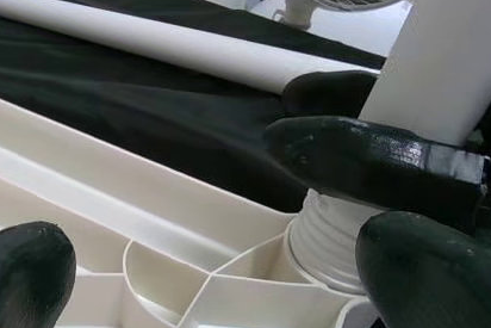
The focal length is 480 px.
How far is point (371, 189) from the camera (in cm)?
14.9
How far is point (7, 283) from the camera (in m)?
0.07
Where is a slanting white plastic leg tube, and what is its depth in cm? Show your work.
Position in the image: (259, 66)
Opposite edges: (176, 65), (185, 27)
Size in the image = sqrt((185 - 176)^2 + (65 - 27)^2) = 39 px
Physical size: about 3.2 cm
Depth = focal length * physical size / size in the image = 480 * 3.2 / 39 = 39.4 cm
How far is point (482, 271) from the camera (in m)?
0.07
